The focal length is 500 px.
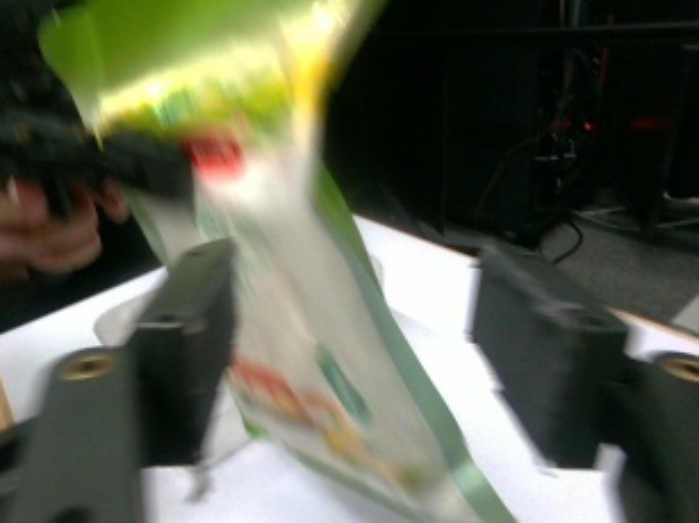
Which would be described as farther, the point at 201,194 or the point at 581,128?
the point at 581,128

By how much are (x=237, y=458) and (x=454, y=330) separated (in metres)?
0.24

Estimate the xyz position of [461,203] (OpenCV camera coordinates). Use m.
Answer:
(0.396, -0.210, 1.823)

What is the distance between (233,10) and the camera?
15.1 cm

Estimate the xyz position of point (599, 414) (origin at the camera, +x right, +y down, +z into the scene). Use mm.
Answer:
(35, 22, 74)

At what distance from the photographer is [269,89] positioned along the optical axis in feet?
0.51

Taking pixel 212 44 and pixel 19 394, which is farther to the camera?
pixel 19 394

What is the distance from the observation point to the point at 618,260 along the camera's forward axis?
178.7 cm

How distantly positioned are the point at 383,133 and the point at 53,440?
1754 millimetres

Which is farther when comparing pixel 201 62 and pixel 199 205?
pixel 199 205

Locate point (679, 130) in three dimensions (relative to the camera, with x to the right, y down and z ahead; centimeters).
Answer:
(95.2, -38.1, 151.0)

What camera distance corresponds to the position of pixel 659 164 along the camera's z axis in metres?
1.64

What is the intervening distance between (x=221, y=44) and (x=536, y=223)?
187.1 centimetres

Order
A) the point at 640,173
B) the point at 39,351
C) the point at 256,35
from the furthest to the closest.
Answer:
the point at 640,173 > the point at 39,351 > the point at 256,35

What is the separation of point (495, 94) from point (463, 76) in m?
0.12

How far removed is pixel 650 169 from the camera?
182.6 cm

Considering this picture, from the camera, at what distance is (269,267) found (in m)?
0.17

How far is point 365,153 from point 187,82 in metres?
1.56

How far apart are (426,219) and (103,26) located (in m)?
1.69

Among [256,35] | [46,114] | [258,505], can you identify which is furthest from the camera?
[258,505]

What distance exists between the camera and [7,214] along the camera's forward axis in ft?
0.72

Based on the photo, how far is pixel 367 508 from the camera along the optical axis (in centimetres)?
34.4

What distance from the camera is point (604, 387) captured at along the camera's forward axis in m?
0.07
